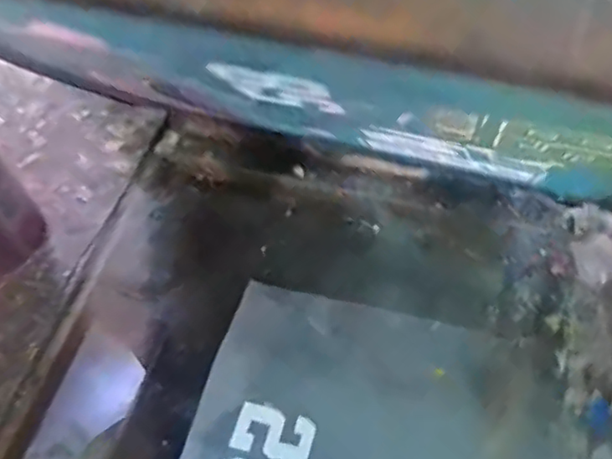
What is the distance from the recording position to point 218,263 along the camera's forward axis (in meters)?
0.717

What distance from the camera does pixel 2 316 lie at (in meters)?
0.697

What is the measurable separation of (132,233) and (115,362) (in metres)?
0.329

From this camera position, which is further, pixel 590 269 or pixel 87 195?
pixel 87 195

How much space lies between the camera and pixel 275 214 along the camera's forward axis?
739 millimetres

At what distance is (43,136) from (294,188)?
1.074 feet

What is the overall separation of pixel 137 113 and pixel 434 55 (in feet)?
2.186

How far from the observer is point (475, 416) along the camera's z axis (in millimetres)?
593

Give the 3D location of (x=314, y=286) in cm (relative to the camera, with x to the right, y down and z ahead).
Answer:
(1.0, 6.1, 69.2)

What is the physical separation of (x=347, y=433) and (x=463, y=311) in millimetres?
176

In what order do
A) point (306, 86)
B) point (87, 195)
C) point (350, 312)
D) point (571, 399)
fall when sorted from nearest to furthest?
point (306, 86)
point (571, 399)
point (350, 312)
point (87, 195)

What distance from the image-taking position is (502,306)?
659mm

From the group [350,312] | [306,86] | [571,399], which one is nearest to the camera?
[306,86]

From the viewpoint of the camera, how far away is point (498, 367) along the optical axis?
2.026 feet

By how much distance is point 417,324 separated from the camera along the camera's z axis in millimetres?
650

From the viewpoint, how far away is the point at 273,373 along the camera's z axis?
0.627 meters

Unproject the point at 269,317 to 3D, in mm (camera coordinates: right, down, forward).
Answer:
(-37, 89, 654)

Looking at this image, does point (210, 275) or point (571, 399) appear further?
point (210, 275)

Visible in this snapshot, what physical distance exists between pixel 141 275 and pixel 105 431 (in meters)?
0.394

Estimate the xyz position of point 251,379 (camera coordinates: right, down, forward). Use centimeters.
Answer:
(-5.2, 14.5, 62.2)

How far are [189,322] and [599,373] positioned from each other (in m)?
0.420

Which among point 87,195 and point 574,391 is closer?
point 574,391

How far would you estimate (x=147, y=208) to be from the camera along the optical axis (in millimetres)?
762
